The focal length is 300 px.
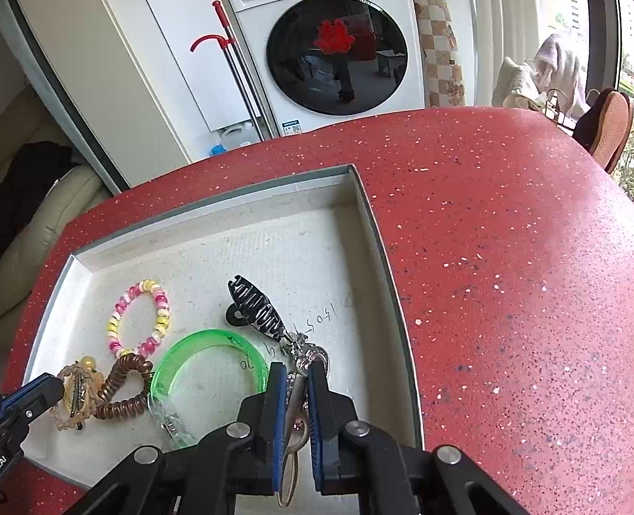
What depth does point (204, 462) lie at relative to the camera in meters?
0.057

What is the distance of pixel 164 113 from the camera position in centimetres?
73.4

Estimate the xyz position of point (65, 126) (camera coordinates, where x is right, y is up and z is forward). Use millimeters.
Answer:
(-808, 479, 662)

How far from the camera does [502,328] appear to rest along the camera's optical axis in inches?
5.73

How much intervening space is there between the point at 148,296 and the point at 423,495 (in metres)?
0.227

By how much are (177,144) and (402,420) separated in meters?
0.943

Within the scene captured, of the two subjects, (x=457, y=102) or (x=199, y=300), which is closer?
(x=199, y=300)

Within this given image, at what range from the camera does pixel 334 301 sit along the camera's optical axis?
6.90 inches

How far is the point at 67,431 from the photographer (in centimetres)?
14.2

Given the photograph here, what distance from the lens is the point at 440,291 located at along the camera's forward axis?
0.170 m

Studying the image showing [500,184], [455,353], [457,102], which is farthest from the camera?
[457,102]

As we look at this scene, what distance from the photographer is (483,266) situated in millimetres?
174

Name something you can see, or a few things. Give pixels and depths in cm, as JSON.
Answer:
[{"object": "silver rhinestone clip", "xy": [297, 393], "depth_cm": 11.7}]

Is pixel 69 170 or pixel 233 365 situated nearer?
pixel 233 365

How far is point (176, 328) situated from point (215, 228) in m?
0.090

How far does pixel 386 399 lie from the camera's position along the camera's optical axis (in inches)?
5.19

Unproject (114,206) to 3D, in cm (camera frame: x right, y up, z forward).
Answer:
(-28.1, 8.2, 35.1)

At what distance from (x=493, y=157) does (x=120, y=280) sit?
375 mm
